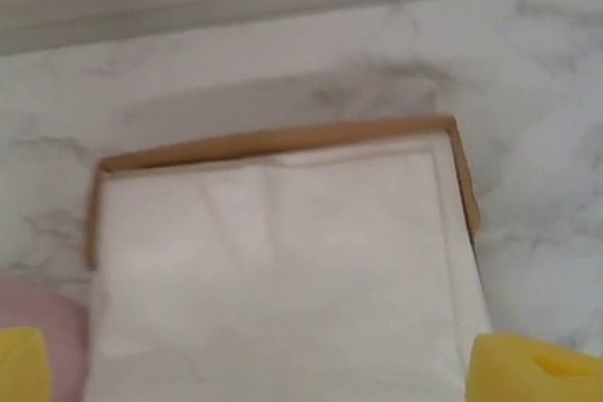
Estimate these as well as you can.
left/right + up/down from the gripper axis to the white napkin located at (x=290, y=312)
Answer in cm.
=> 1.7 cm right / 17.8 cm down
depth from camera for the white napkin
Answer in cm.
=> 35.1 cm
